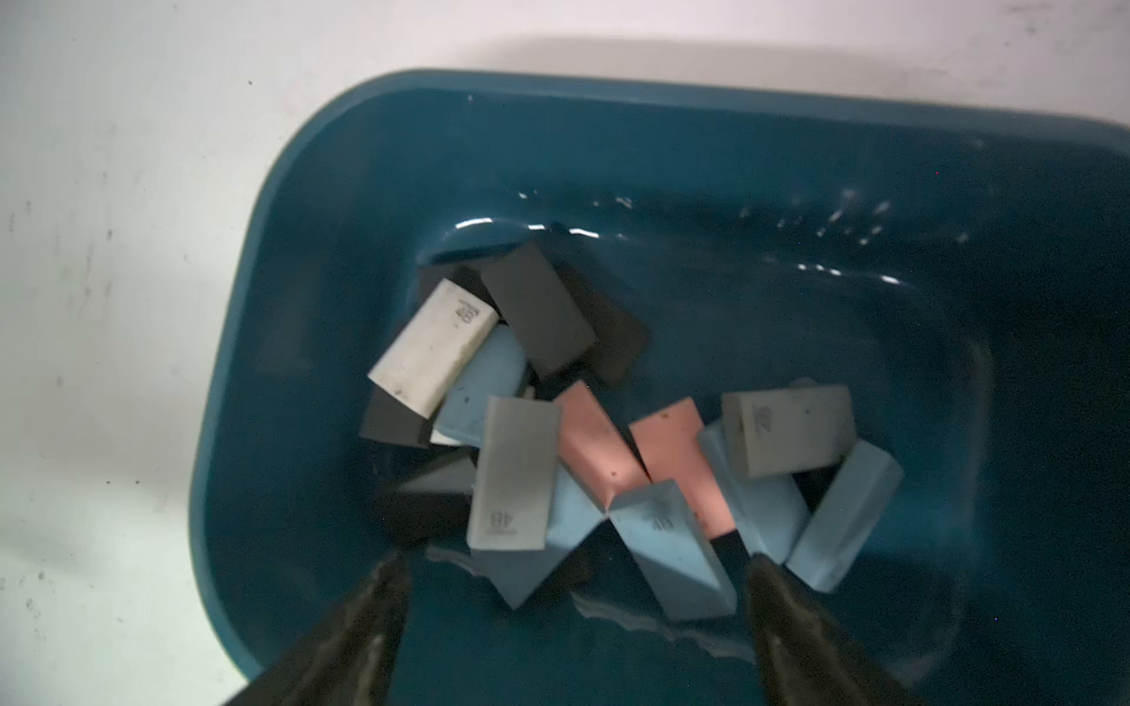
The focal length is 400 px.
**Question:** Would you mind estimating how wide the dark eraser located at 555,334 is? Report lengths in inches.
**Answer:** 1.0 inches

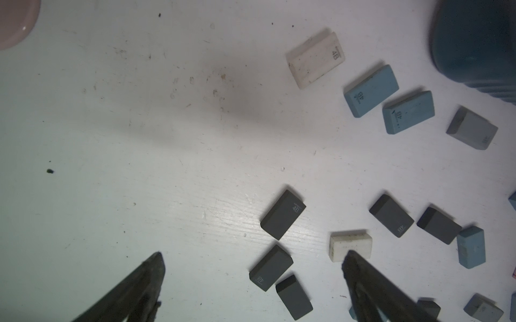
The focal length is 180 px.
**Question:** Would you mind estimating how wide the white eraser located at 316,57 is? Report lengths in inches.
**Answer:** 1.3 inches

